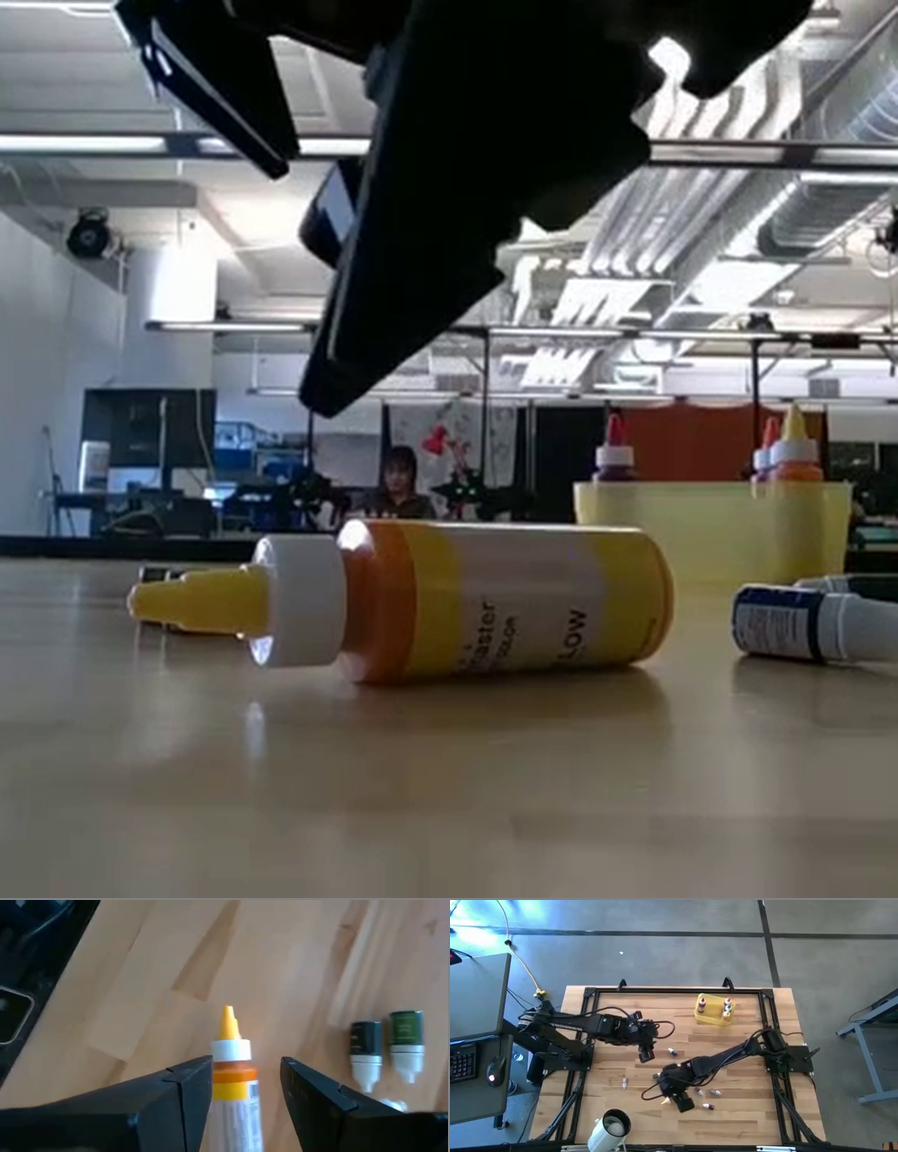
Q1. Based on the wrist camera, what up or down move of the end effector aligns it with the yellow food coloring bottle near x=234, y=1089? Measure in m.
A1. Move 0.029 meters down.

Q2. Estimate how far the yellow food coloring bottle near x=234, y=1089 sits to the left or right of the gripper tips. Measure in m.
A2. That's 0.007 meters to the left.

